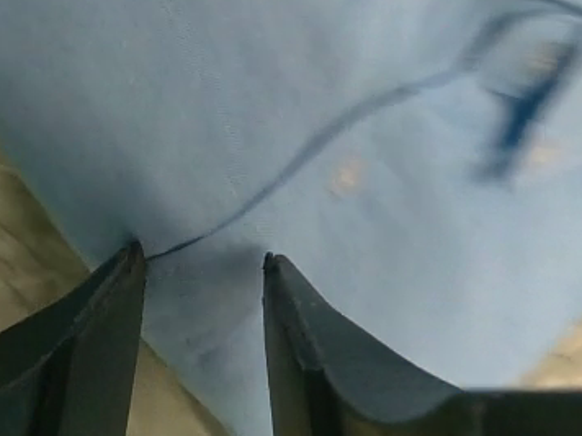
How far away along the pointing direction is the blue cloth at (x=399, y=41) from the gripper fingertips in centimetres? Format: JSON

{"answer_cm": 4.5}

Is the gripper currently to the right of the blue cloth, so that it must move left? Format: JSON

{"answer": false}

